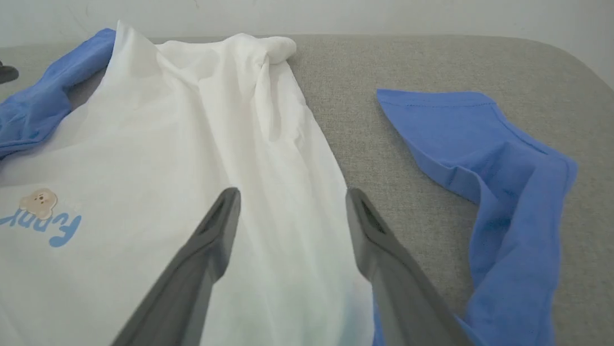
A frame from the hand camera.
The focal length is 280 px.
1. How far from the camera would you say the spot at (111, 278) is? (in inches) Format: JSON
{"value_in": 6.2}
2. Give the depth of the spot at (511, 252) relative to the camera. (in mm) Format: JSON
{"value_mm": 145}
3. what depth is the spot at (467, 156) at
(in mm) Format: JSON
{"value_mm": 196}
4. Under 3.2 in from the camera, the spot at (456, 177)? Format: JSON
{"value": false}
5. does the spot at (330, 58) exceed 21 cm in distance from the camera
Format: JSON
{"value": true}
